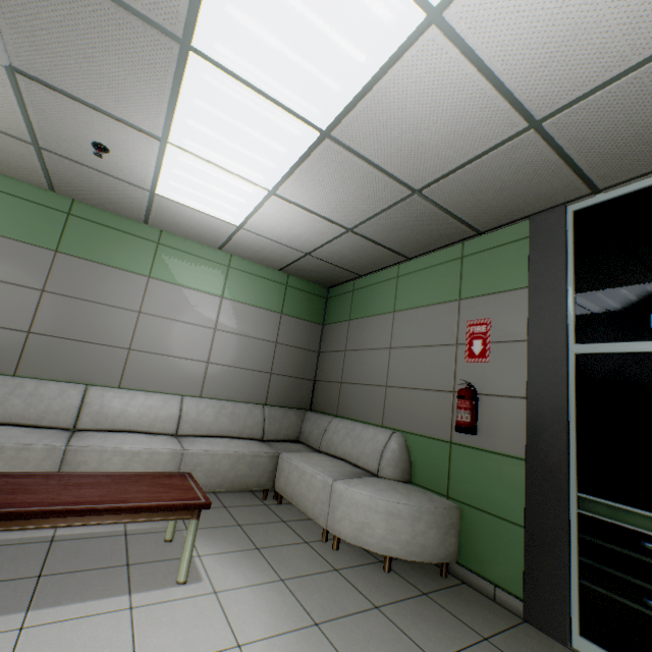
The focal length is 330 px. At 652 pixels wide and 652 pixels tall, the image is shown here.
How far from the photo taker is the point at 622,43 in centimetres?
162

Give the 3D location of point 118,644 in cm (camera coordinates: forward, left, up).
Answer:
(168, 107, -164)

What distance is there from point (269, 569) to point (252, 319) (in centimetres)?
336

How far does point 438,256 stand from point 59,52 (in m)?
3.72

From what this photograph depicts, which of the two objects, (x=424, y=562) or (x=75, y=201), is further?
(x=75, y=201)

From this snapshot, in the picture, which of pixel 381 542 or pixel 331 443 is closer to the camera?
pixel 381 542

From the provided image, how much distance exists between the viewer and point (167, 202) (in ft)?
12.4

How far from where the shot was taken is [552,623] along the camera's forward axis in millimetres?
2264

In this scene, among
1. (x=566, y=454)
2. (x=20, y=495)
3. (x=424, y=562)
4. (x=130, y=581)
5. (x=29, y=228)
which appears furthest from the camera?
(x=29, y=228)

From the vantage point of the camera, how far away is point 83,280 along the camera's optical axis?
13.2ft

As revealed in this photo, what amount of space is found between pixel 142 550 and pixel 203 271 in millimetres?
3428

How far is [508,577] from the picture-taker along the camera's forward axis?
8.43ft

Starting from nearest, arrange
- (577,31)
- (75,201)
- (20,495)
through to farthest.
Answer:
(577,31)
(20,495)
(75,201)

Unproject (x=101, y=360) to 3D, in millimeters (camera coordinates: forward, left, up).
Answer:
(4035, 2780, -422)

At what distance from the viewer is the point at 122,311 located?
421 cm

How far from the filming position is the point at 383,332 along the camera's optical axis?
14.7 feet

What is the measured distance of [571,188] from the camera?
104 inches

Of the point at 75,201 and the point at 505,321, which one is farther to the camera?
the point at 75,201

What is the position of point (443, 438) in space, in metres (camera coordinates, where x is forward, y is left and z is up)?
(3.33, -1.20, -1.15)

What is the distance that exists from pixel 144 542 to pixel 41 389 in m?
2.14

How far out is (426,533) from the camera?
9.12 ft

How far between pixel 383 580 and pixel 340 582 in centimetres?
38

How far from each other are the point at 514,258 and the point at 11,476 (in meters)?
4.45
